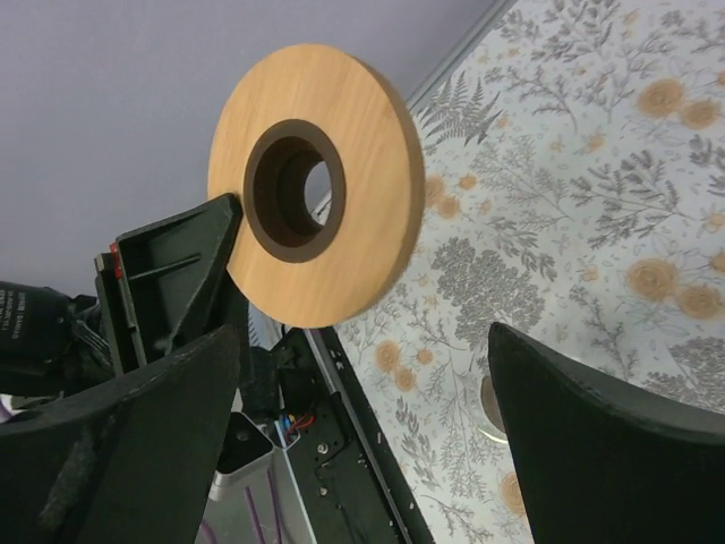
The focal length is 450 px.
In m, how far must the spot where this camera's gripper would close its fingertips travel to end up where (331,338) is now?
0.512

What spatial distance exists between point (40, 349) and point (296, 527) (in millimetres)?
452

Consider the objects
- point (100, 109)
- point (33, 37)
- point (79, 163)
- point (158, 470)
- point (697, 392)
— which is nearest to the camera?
point (158, 470)

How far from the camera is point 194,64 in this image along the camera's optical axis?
54.4 cm

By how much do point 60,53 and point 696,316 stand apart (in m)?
0.683

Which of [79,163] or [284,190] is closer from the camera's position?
[284,190]

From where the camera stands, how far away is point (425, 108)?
624 millimetres

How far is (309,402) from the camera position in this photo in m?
0.608

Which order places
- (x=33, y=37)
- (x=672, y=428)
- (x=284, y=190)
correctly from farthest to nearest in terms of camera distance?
(x=33, y=37) > (x=284, y=190) > (x=672, y=428)

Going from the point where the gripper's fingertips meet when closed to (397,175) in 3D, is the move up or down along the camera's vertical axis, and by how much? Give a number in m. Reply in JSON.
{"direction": "up", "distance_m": 0.055}

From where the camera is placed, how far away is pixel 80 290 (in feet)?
2.398

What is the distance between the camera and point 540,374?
0.103 metres

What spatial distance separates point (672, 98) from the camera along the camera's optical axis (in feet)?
1.391

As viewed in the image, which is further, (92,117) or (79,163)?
(79,163)

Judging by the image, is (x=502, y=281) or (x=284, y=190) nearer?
(x=284, y=190)

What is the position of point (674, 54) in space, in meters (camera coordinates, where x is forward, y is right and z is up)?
(0.432, 0.303, 0.218)

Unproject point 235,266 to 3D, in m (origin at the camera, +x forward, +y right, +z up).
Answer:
(0.222, -0.066, 0.005)

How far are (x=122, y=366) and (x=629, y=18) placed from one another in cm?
57.3

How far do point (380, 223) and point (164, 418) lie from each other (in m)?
0.099

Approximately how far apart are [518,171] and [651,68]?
0.159 meters

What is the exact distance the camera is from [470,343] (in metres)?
0.499

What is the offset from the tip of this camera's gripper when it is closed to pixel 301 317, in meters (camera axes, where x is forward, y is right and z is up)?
(0.050, -0.027, 0.001)

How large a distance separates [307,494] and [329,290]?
0.502 metres

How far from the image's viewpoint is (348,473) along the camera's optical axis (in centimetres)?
56.2

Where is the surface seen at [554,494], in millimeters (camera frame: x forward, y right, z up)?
(97, 41, -48)

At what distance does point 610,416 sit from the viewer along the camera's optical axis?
0.242 ft

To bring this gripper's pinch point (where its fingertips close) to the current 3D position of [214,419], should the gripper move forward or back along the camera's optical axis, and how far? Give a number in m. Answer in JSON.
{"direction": "back", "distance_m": 0.027}
